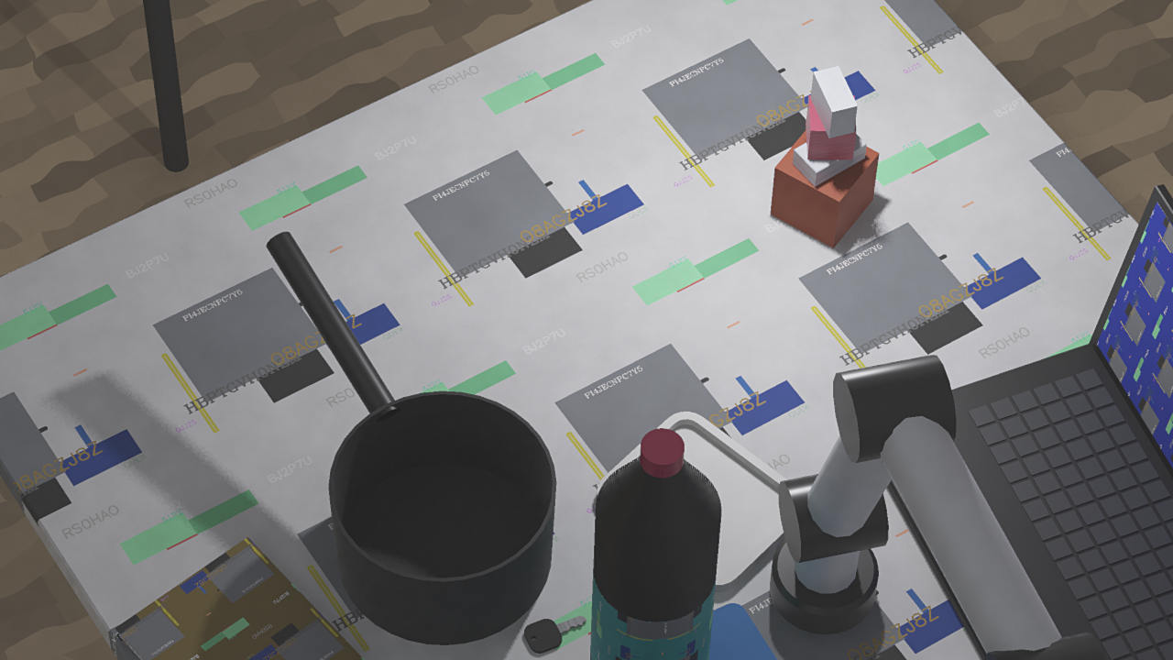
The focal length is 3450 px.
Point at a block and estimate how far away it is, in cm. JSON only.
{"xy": [834, 102], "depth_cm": 272.5}
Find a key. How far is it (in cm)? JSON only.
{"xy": [549, 632], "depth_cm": 260.6}
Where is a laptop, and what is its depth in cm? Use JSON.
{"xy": [1088, 461], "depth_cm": 269.5}
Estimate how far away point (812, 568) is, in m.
2.572
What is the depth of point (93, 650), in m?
3.531
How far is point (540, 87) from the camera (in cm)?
292.5
